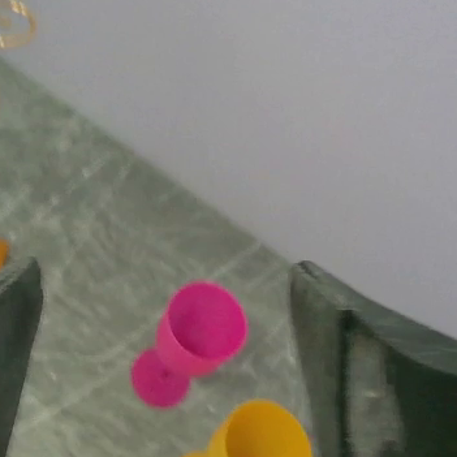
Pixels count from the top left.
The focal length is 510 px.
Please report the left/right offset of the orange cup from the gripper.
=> 73 millimetres to the right.
